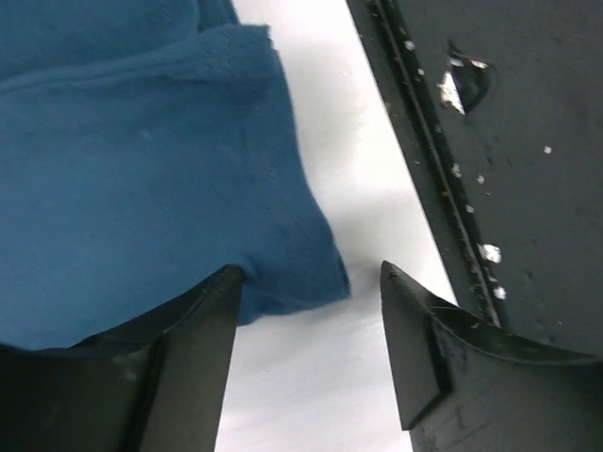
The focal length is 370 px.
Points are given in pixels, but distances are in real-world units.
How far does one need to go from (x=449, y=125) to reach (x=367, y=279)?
68 millimetres

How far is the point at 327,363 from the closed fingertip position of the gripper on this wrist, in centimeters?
4.6

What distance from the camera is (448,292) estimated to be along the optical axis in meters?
0.154

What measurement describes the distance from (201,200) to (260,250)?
0.030 metres

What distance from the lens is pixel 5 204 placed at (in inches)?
5.68

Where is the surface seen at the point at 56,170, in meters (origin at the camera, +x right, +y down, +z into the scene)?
(-0.096, -0.021, 0.140)

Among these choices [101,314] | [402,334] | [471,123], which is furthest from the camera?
[101,314]

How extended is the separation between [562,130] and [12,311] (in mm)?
233

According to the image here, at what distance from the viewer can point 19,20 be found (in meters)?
0.124

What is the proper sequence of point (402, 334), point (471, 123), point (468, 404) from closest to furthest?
point (468, 404)
point (402, 334)
point (471, 123)

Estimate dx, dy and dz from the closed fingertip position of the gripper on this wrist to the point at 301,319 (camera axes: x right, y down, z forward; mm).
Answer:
(-3, 21, 11)

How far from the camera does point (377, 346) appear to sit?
0.162 meters

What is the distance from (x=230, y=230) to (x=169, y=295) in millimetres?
39

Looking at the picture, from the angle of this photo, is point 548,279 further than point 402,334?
Yes

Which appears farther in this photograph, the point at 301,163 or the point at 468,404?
the point at 301,163

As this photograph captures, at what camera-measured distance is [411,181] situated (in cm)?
14.2

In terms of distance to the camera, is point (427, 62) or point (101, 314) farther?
point (101, 314)

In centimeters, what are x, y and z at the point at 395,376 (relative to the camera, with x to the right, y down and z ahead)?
(3.0, 5.1, 12.5)

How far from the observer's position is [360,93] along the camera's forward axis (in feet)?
0.441

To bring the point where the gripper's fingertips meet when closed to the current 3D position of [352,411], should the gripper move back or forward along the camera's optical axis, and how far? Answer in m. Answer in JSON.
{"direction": "forward", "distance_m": 0.023}

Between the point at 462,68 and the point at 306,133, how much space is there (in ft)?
0.196

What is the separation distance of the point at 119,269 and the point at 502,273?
15.8 cm

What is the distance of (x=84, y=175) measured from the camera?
14.0 cm

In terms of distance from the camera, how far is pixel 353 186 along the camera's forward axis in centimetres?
14.4

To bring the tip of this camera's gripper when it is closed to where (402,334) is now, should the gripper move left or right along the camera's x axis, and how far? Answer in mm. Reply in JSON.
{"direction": "right", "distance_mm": 29}

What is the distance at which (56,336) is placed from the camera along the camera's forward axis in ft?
0.525

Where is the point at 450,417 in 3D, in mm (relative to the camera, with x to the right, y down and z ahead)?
(30, 39, 75)
